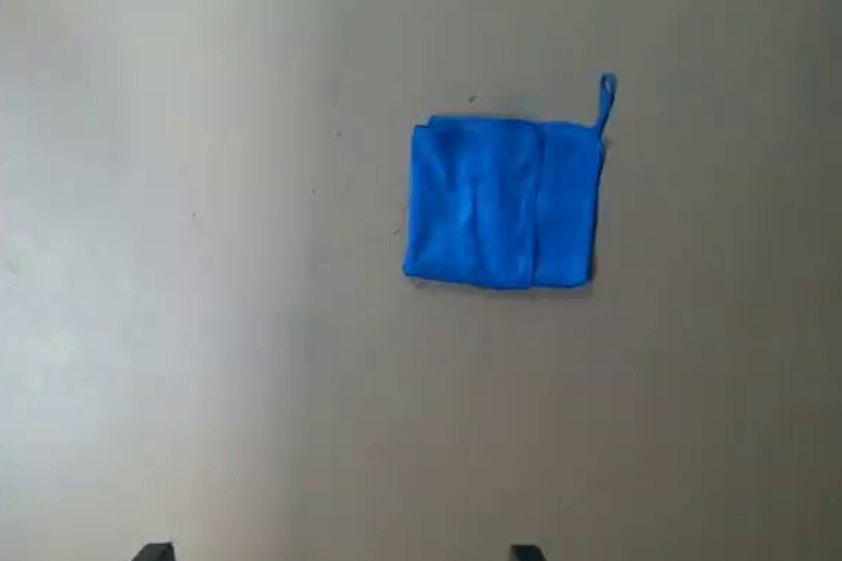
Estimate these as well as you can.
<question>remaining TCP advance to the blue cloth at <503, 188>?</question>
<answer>37.0 cm</answer>
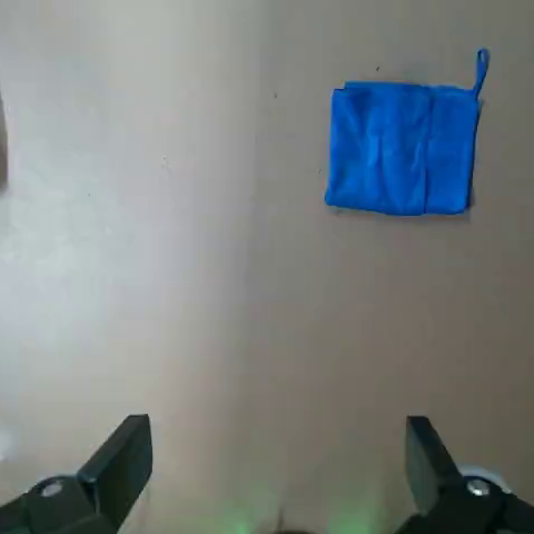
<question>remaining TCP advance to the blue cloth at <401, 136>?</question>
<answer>36.6 cm</answer>
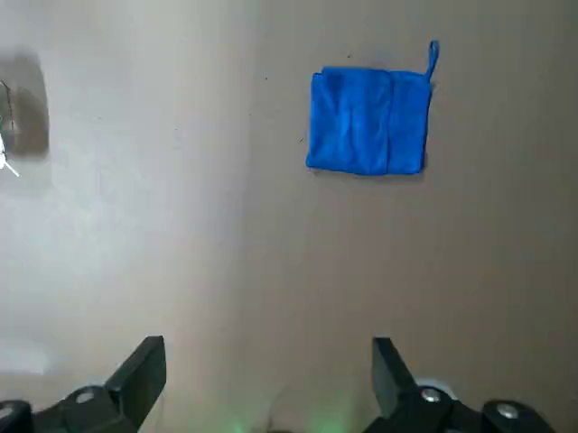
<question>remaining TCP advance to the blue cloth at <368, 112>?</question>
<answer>36.7 cm</answer>
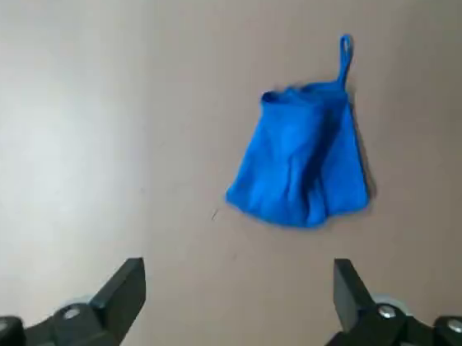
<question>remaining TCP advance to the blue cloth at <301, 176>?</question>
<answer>18.0 cm</answer>
